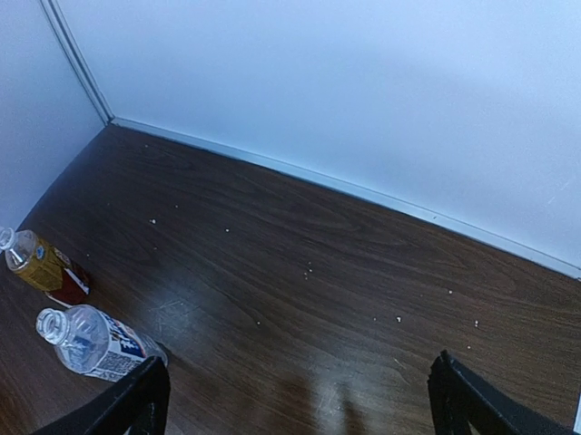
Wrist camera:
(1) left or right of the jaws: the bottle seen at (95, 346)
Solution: left
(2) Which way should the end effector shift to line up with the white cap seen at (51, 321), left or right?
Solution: left
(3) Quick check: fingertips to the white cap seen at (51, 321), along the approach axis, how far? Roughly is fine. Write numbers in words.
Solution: nine centimetres
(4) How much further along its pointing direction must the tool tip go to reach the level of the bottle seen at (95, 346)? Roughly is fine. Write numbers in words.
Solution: ten centimetres
